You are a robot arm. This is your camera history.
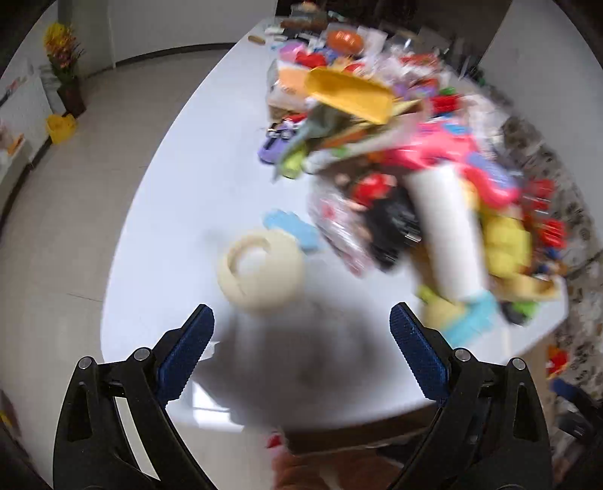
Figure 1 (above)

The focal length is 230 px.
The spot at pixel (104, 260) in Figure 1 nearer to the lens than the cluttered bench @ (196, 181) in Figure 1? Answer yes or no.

No

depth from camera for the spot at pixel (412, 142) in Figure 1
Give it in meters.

0.166

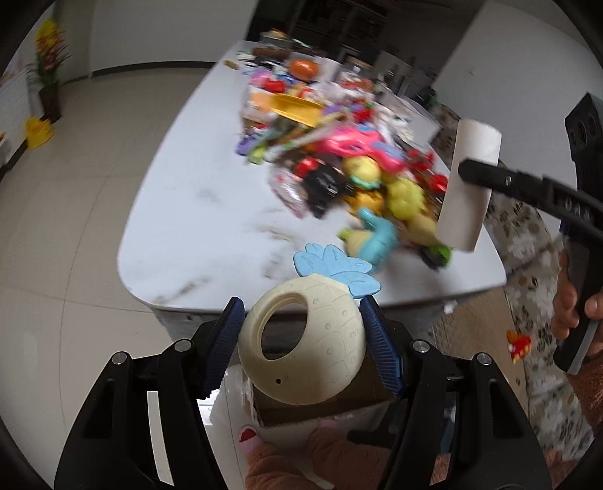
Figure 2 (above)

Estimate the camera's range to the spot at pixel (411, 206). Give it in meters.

0.276

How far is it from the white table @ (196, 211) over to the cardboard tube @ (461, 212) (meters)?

0.271

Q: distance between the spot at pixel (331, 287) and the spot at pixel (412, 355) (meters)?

0.055

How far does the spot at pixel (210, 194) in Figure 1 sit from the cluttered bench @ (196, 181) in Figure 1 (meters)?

0.025

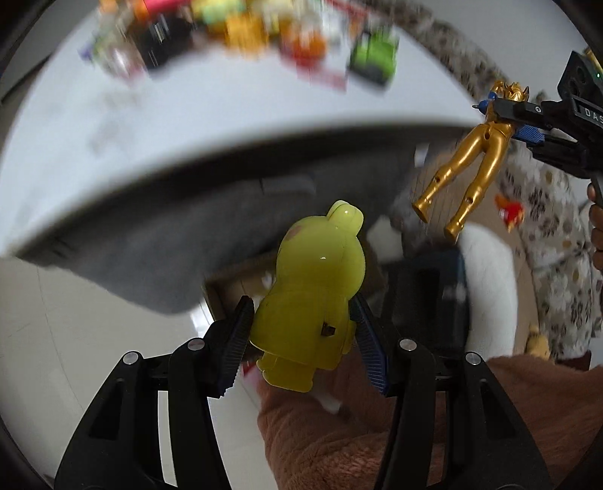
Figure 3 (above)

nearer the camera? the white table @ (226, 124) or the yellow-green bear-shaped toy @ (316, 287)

yellow-green bear-shaped toy

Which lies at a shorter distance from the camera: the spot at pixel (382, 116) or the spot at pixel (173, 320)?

spot at pixel (382, 116)

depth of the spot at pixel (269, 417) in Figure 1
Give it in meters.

0.129

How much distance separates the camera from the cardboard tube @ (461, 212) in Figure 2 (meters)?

0.148

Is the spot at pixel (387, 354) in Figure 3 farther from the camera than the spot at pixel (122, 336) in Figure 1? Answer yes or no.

No

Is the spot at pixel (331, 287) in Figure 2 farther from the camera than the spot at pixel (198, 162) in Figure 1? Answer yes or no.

No

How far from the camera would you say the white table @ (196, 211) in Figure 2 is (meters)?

0.254

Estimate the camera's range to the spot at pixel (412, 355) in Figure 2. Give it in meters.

0.070

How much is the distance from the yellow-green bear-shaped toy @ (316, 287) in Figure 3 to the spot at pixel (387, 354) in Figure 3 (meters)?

0.045

